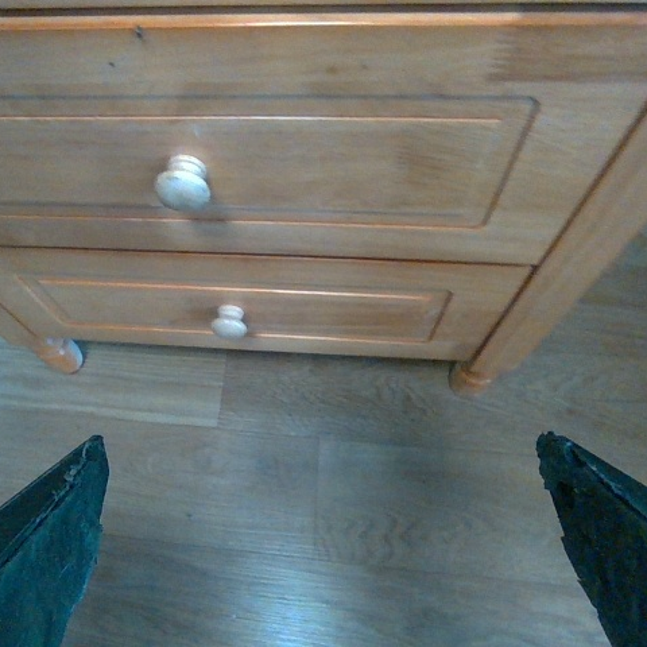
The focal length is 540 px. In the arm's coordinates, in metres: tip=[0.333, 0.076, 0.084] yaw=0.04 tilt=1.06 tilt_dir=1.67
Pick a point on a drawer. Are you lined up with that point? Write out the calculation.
Drawer: at (401, 309)
Where the gripper would land if lowered straight down: (328, 604)
Error right in the picture ≈ 0.058 m
Error up in the picture ≈ 0.172 m
Picture right, in the arm's axes = (cos(yaw), sin(yaw)) = (cos(0.04), sin(0.04)) = (0.999, 0.040)
Picture up, in the arm's axes = (-sin(yaw), cos(yaw)) = (-0.040, 0.999)
Move = error right * picture right + error up * picture up = 0.058 * (0.999, 0.040) + 0.172 * (-0.040, 0.999) = (0.051, 0.174) m
Target = tip + move = (0.333, 0.076) + (0.051, 0.174) = (0.384, 0.250) m
Distance to move = sqrt(0.051^2 + 0.174^2) = 0.181 m
Lined up (within 0.02 m)? 0.181 >= 0.02, so no
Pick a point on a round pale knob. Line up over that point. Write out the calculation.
Round pale knob: at (182, 189)
Where the gripper would land if lowered straight down: (328, 604)
Error right in the picture ≈ -0.060 m
Error up in the picture ≈ 0.155 m
Picture right, in the arm's axes = (cos(yaw), sin(yaw)) = (cos(0.04), sin(0.04)) = (0.999, 0.040)
Picture up, in the arm's axes = (-sin(yaw), cos(yaw)) = (-0.040, 0.999)
Move = error right * picture right + error up * picture up = -0.060 * (0.999, 0.040) + 0.155 * (-0.040, 0.999) = (-0.066, 0.152) m
Target = tip + move = (0.333, 0.076) + (-0.066, 0.152) = (0.267, 0.228) m
Distance to move = sqrt((-0.066)^2 + 0.152^2) = 0.166 m
Lined up to begin with (within 0.02 m)? 0.166 >= 0.02, so no
